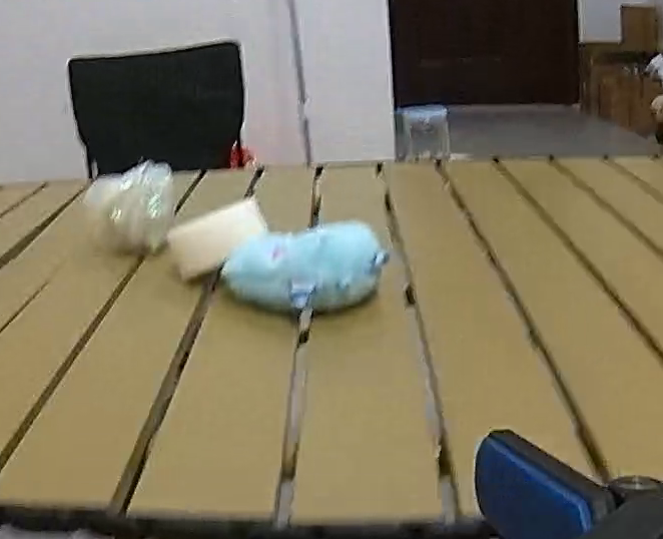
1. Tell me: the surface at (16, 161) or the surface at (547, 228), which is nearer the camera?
surface at (547, 228)
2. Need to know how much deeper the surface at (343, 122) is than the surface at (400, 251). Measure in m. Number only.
1.40
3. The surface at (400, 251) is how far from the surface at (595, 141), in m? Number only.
3.03
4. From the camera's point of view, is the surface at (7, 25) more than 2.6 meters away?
nope
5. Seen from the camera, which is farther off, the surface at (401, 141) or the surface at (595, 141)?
surface at (595, 141)
